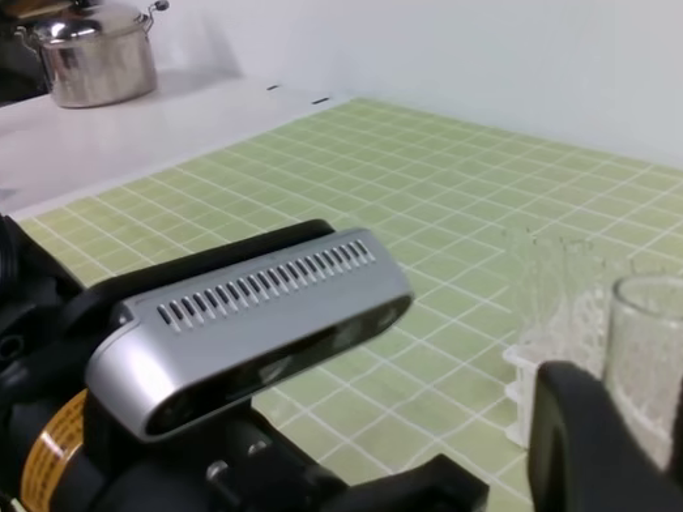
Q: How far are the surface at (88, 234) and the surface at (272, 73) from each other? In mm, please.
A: Close to 657 mm.
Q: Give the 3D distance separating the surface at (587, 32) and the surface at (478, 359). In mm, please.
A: That's roughly 505 mm.
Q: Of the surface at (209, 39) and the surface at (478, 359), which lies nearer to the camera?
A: The surface at (478, 359) is closer to the camera.
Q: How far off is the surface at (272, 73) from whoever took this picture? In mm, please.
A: 1439 mm from the camera.
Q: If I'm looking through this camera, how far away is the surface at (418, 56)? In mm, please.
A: Roughly 1144 mm from the viewpoint.
